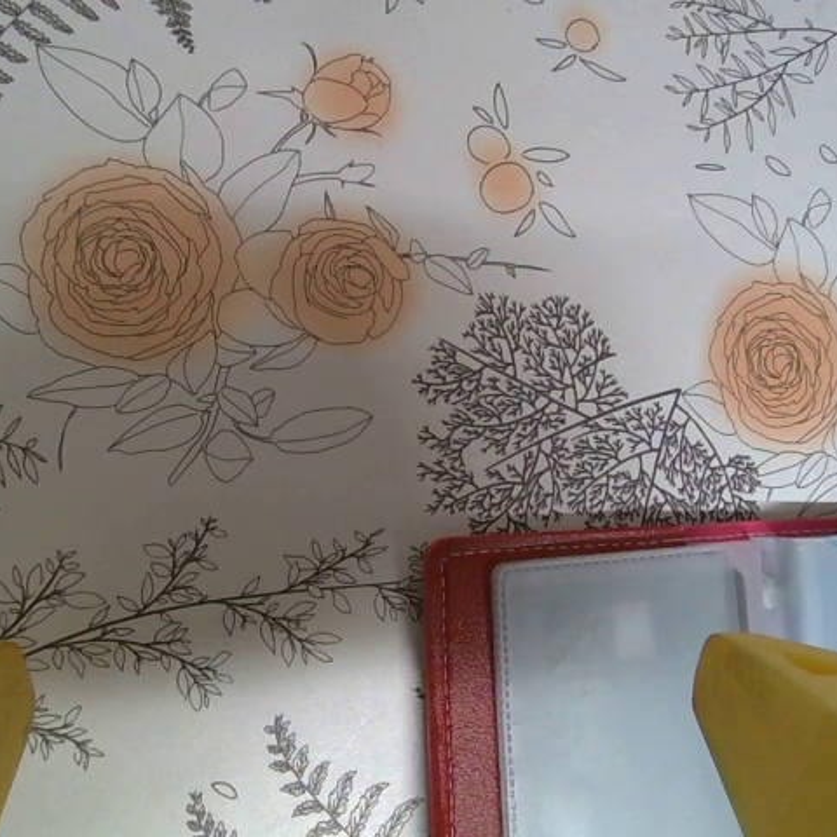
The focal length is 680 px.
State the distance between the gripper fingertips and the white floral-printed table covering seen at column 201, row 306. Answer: Measured at the fingertips, my distance to the white floral-printed table covering seen at column 201, row 306 is 0.075m.
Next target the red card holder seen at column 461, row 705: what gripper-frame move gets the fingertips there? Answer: For the tool tip to get to the red card holder seen at column 461, row 705, move it 0.019m to the right, 0.037m down and 0.026m forward.
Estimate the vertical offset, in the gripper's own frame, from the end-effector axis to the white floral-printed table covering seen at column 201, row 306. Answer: In gripper coordinates, the vertical correction needed to align with the white floral-printed table covering seen at column 201, row 306 is 0.034m up.
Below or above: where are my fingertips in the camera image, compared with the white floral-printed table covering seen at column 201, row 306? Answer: In the camera image, the fingertips are below the white floral-printed table covering seen at column 201, row 306.
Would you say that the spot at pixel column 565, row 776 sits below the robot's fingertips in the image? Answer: Yes.
